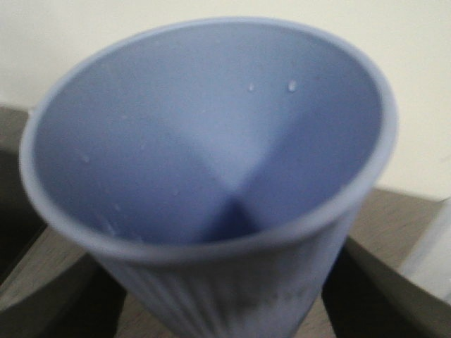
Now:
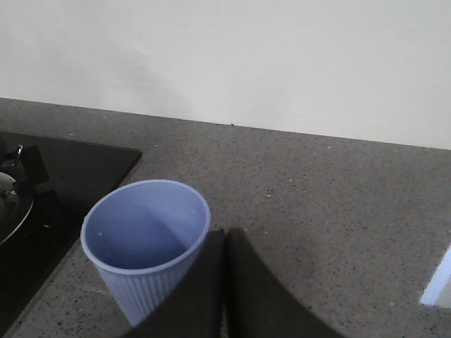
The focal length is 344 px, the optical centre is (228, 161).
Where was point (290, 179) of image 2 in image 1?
hidden
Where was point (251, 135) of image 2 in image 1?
hidden
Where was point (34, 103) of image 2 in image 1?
out of view
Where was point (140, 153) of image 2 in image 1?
hidden
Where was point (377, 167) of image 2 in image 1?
hidden
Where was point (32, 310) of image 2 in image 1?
out of view
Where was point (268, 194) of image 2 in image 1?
hidden
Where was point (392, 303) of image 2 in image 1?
out of view
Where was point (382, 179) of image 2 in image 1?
hidden
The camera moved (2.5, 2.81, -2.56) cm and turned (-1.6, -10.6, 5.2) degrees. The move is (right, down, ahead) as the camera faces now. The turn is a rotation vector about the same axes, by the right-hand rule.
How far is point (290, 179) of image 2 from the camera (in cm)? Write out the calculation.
Same point in image 1: hidden, so can't triangulate
Depth ≈ 42.3 cm
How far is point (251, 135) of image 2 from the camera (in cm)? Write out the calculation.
Same point in image 1: hidden, so can't triangulate
Depth ≈ 50.2 cm
